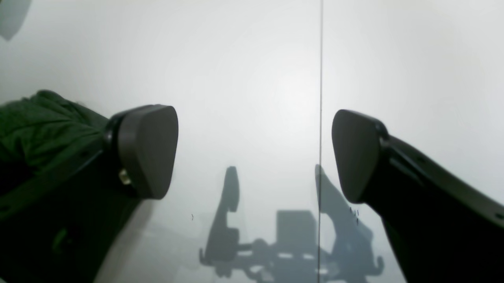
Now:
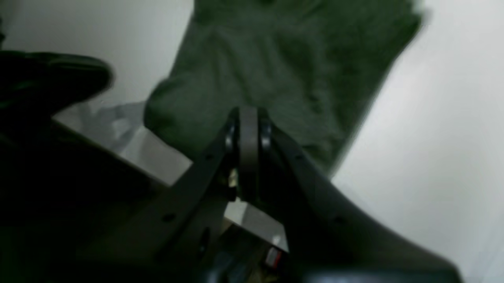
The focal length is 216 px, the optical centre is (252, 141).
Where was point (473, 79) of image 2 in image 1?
[257, 147]
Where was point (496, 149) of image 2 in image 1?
[285, 186]
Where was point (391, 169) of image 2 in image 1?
[234, 218]
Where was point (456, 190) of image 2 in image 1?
[274, 220]
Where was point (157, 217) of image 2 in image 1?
on the gripper
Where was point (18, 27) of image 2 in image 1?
out of view
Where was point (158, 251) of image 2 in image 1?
on the gripper
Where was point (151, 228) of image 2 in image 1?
on the gripper
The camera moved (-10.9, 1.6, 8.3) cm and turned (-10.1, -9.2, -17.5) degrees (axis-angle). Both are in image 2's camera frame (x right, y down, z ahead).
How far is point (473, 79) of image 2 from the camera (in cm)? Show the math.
In image 1: (257, 147)
Lens distortion: small
Without the rotation = (257, 147) rotated by (10.1, 9.2, 17.5) degrees = (296, 116)
Disparity in x = 296 - 473 = -177 px
Pixels from centre = 296 - 252 = 44 px
Depth = (focal length × move right - pixels from centre × move ahead) / disparity = (216 × (-10.9) - 44 × 8.3) / (-177) = (-2354.4 - 365.2) / (-177) = -2719.6 / (-177) = 15.4 cm
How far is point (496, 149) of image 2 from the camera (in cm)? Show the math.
In image 1: (285, 186)
Lens distortion: too large to triangulate
Depth by eye ≈ 14.8 cm
